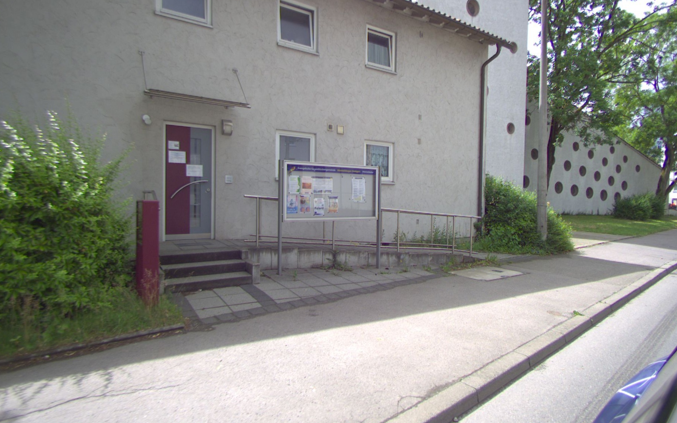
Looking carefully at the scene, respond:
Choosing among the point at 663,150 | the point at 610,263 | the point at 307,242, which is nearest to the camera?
the point at 307,242

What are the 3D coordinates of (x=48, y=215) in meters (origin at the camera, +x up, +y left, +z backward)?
(-0.04, 2.70, -3.43)

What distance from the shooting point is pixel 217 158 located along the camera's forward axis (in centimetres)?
722

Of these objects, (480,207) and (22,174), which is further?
(480,207)

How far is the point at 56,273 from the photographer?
3662 millimetres

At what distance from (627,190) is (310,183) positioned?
4069 cm

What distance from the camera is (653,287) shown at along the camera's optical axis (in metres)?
7.22

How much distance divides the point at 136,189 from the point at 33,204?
3.23 meters

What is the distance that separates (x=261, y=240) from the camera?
25.0ft

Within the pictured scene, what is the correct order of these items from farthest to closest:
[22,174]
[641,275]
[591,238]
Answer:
1. [591,238]
2. [641,275]
3. [22,174]

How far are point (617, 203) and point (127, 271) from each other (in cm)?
3493

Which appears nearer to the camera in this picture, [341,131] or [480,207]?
[341,131]

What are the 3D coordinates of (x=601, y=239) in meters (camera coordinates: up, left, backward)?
(-1.03, -10.06, -14.64)

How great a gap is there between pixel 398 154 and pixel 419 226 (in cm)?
204

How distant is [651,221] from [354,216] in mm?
28200

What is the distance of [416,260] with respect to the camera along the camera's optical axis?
797 centimetres

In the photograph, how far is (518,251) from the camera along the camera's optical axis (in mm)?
10317

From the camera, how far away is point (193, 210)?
720cm

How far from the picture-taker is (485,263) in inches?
334

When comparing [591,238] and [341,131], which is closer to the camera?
[341,131]

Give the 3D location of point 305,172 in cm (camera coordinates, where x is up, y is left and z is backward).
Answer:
(65, 59, -649)

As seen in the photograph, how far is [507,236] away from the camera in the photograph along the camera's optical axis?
34.8ft

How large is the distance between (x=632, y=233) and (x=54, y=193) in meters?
21.9
